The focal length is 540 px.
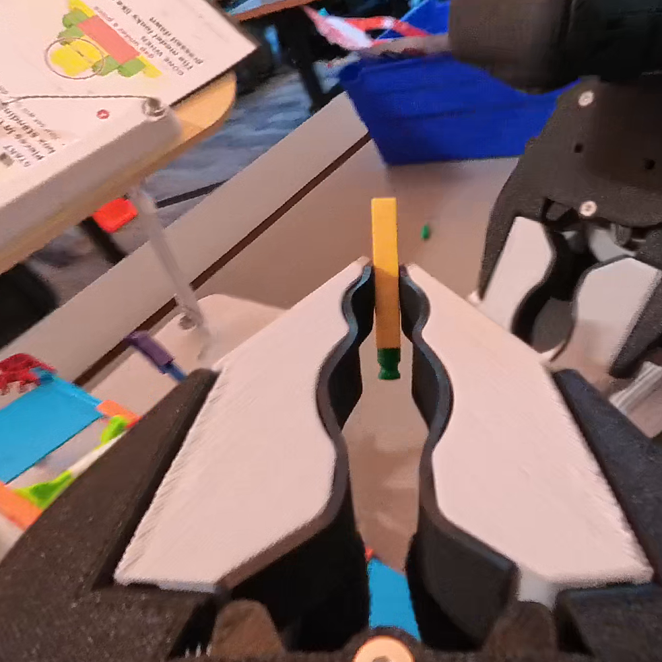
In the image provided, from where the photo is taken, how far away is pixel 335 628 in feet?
0.678

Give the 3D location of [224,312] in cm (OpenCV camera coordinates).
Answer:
(-8.3, -1.7, 47.2)

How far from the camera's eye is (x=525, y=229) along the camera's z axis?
217mm

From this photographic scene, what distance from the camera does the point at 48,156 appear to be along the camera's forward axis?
12.02 inches

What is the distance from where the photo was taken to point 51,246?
11.725 feet

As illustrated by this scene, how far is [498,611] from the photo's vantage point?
0.066 metres

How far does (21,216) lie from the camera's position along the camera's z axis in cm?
28.1

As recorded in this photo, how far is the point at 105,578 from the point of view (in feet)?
0.222

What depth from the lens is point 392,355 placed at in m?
0.137

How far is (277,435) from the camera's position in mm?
84
